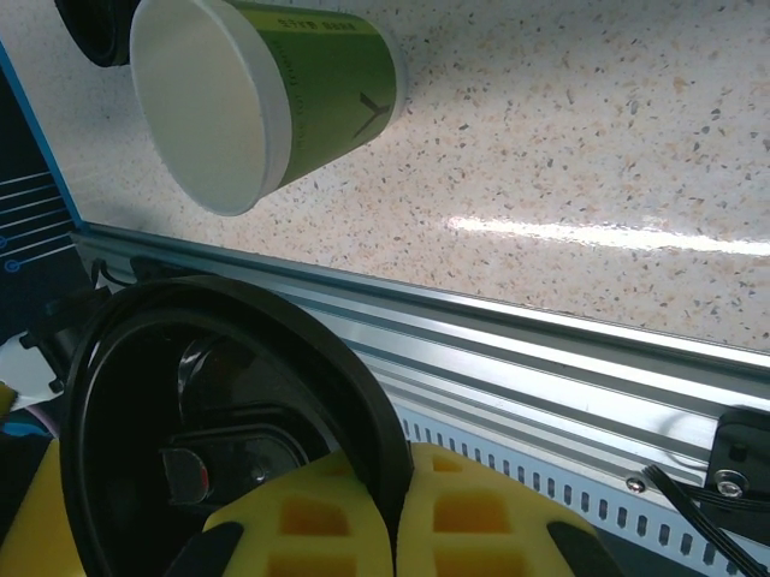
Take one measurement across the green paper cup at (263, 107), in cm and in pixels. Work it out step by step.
Physical span ≈ 12.6 cm
Edge pixels: (141, 107), (402, 107)
Span in the image = 402 − 141 = 261 px
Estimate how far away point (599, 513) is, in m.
0.30
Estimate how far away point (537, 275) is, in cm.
25.1
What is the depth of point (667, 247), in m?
0.20
